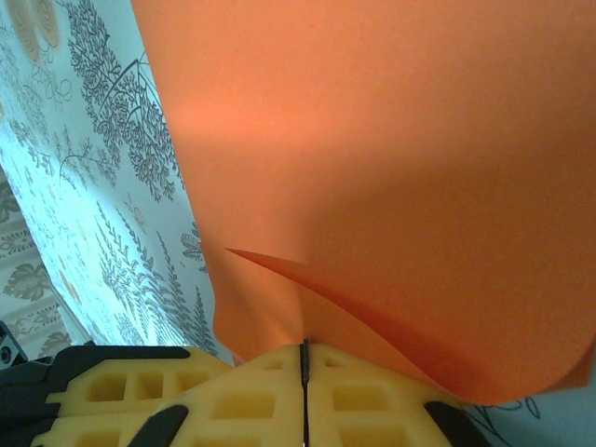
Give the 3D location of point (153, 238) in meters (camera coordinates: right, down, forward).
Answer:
(-0.061, 0.006, 0.149)

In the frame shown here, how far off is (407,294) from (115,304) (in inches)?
9.86

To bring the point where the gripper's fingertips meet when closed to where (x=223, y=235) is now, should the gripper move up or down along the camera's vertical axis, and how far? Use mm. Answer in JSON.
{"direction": "up", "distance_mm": 32}

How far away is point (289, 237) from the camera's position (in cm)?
8.2

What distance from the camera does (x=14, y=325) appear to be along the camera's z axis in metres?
0.580

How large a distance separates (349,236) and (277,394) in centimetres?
3.3

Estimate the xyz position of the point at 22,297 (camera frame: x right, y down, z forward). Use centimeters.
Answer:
(-44.6, 11.9, 57.6)

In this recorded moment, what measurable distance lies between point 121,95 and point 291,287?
0.088 meters

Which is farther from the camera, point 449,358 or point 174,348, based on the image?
point 174,348

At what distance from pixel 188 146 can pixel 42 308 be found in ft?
2.179

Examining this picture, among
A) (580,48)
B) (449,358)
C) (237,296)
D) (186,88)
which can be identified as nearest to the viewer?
(580,48)

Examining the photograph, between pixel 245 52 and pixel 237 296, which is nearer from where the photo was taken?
pixel 245 52

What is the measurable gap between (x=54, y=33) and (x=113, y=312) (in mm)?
199

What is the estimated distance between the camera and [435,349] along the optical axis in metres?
0.064

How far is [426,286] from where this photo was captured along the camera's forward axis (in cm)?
6.1

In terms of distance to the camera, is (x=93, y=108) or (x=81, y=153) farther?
(x=81, y=153)

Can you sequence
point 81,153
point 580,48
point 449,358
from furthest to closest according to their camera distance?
point 81,153
point 449,358
point 580,48

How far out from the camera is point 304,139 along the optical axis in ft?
0.224

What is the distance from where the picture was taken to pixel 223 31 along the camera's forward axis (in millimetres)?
73

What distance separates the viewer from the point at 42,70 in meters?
0.175

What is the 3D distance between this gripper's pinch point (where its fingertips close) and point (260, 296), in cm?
2.1

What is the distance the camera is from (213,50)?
7.7 cm

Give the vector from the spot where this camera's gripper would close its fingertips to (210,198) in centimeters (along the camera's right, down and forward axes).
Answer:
(-2.6, -4.2, 0.8)

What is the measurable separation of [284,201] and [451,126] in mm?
39

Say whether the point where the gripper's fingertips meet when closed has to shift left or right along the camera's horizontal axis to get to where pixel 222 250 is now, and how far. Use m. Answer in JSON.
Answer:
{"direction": "left", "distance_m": 0.024}

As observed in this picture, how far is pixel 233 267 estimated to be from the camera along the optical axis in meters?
0.107

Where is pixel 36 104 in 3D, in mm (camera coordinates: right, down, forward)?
(-154, -69, 210)
